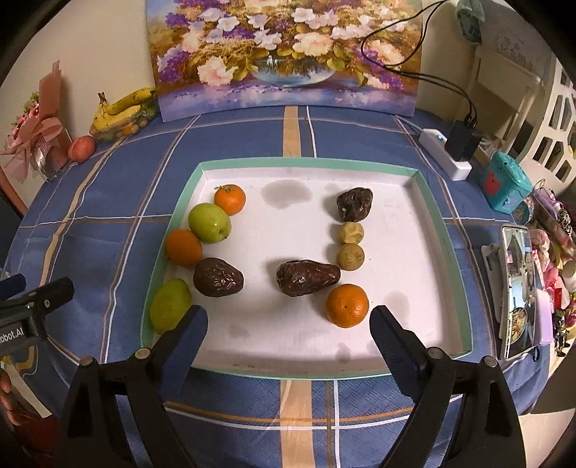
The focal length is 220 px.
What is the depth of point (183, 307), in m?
0.16
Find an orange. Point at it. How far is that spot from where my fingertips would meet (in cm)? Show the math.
Where the fingertips would meet: at (289, 307), depth ~ 12.9 cm
Orange: at (346, 305), depth ~ 15.9 cm
Ahead = object depth - fingertip depth = 15.9 - 12.9 = 3.0 cm
Right of the fingertips ~ 4.4 cm
Down from the fingertips ~ 0.8 cm
Distance = sqrt(ahead**2 + right**2 + down**2) = sqrt(3.0**2 + 4.4**2 + 0.8**2) = 5.4 cm
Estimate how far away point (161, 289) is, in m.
0.17
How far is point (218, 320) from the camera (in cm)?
18.3
